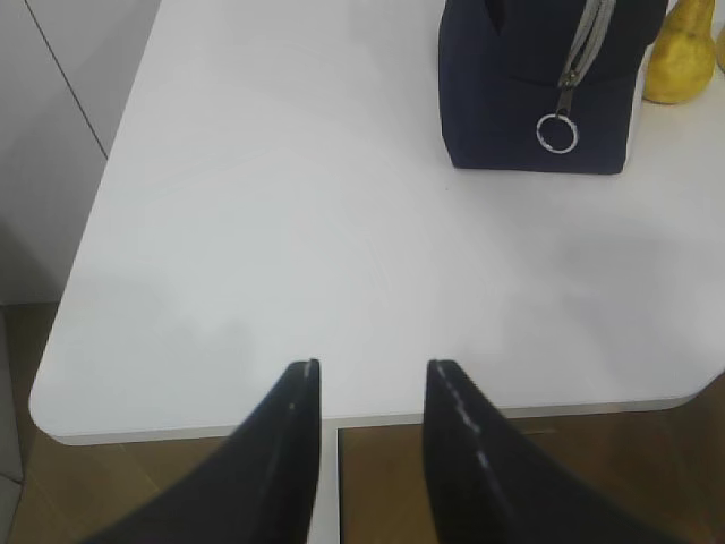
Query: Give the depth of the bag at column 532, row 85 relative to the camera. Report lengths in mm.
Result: ~371 mm
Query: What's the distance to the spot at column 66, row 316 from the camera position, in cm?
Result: ~38 cm
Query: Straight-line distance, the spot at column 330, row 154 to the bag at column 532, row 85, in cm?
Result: ~17 cm
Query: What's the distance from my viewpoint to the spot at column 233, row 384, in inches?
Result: ~14 in
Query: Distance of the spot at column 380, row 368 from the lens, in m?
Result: ~0.35 m
